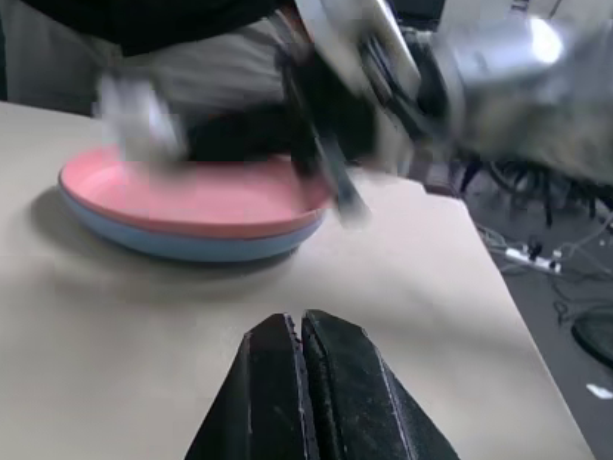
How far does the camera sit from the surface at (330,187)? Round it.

0.29 metres

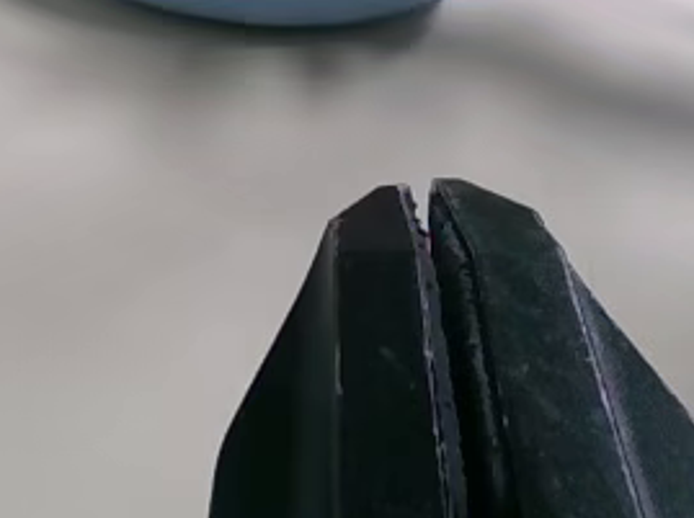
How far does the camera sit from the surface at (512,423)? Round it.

0.06 metres

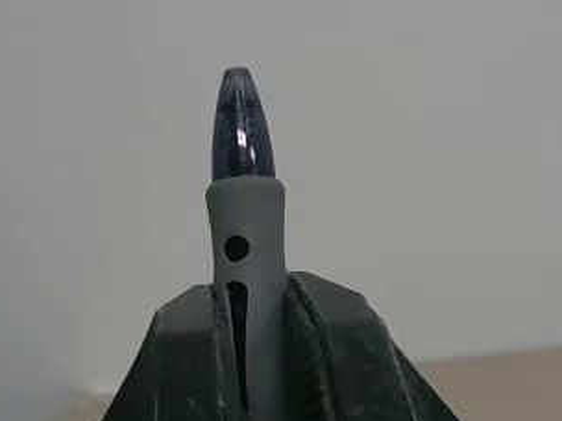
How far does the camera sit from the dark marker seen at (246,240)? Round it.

0.09 metres

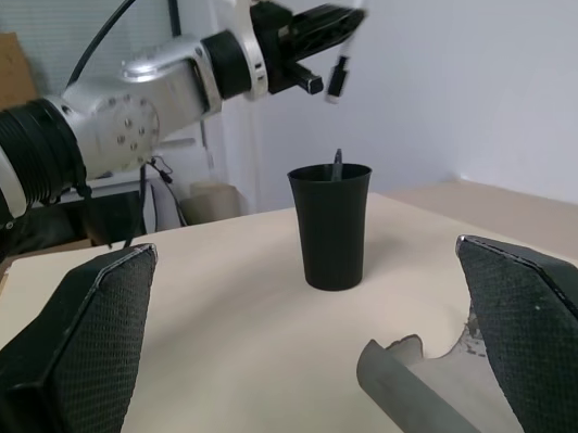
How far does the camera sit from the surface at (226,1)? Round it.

0.30 metres

